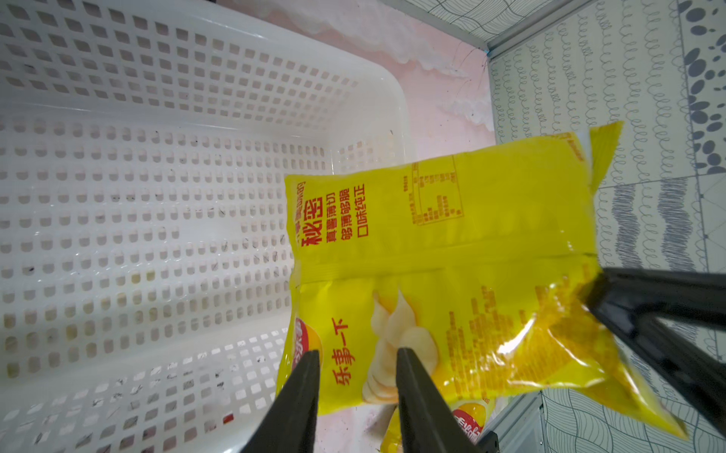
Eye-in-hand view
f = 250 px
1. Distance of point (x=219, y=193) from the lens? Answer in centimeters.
Looks like 24.6 centimeters.
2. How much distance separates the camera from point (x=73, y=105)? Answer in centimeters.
Point (x=73, y=105) sits about 19.2 centimeters away.
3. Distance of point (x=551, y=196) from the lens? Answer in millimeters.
Approximately 107 millimeters.
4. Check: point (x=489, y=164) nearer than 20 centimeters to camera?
Yes
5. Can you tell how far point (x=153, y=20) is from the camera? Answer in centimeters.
Depth: 14.7 centimeters.
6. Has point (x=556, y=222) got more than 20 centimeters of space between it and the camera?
No
